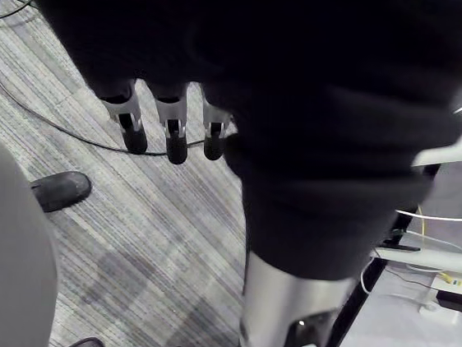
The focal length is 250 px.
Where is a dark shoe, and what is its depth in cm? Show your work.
Location: (59, 191)
Opposite edges: (57, 174), (68, 206)
Size in pixels = √((68 - 57)² + (206 - 174)²) = 34 px
Physical size ≈ 7.1 cm
Depth = focal length × physical size / size in pixels = 250 × 7.1 / 34 = 52.2 cm
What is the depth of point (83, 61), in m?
0.07
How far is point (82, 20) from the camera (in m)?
0.06
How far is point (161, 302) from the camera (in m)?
0.63
